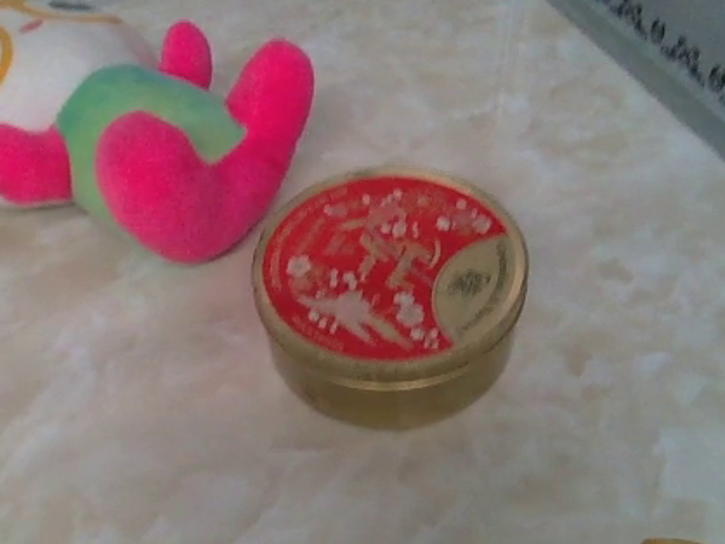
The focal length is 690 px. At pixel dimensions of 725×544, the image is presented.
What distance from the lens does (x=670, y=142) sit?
0.342 metres

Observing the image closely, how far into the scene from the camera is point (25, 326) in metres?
0.285

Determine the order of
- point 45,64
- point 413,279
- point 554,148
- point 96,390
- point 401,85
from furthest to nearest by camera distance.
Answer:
1. point 401,85
2. point 554,148
3. point 45,64
4. point 96,390
5. point 413,279

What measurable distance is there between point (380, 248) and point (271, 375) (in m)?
0.065

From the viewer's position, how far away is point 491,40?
41.2cm

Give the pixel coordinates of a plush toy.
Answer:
(97, 113)

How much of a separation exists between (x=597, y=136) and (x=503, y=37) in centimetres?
10.1

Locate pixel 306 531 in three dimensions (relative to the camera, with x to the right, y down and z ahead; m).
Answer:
(-0.019, 0.086, 0.220)

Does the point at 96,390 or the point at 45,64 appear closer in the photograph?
the point at 96,390

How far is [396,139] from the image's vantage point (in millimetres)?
356

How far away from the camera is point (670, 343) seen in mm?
265

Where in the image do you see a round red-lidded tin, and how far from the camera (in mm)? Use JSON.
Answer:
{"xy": [392, 295], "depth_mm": 236}

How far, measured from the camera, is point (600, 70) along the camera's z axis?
0.386 meters

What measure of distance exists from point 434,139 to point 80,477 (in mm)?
231

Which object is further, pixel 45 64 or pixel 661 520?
pixel 45 64

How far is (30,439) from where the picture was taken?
247 millimetres

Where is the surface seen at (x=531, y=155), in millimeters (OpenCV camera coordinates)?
(80, -56, 342)

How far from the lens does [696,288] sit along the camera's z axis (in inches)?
11.11

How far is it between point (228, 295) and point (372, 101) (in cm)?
15.0
